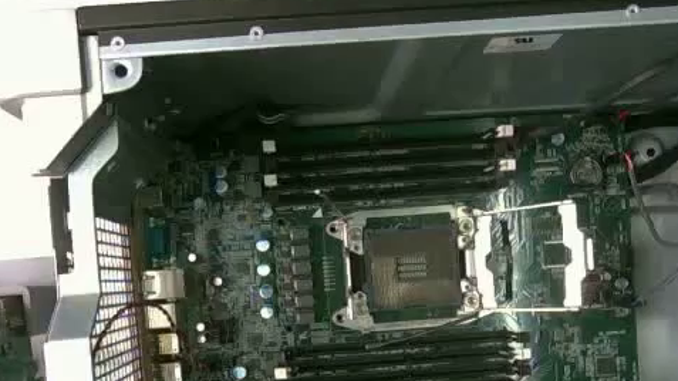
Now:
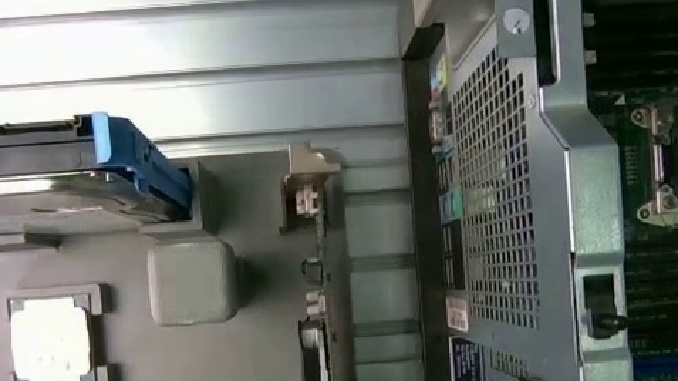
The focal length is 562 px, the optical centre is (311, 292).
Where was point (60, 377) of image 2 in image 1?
out of view
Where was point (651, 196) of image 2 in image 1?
[345, 303]
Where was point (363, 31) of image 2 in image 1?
hidden
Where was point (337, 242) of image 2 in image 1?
hidden
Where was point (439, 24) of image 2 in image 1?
hidden
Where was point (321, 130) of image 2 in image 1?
hidden
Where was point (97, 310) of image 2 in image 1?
out of view
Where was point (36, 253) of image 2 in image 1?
out of view
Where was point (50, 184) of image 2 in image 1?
out of view
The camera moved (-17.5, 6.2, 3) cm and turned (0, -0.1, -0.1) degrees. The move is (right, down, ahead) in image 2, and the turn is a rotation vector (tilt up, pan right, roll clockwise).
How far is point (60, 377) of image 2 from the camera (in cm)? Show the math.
Same point in image 1: out of view, so can't triangulate
Depth by eye: about 31.9 cm
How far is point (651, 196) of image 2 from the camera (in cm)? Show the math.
Same point in image 1: (345, 303)
Lens distortion: small
Corrected for the turn = (345, 303) rotated by (0, 0.1, 0.1) degrees = (346, 303)
Parallax in x = 346 - 651 = -305 px
Pixels from centre = 346 - 311 = 35 px
Depth = (focal length * move right - pixels from centre * move ahead) / parallax = (562 * (-17.5) - 35 * 3) / (-305) = (-9835 - 105) / (-305) = -9940 / (-305) = 32.6 cm
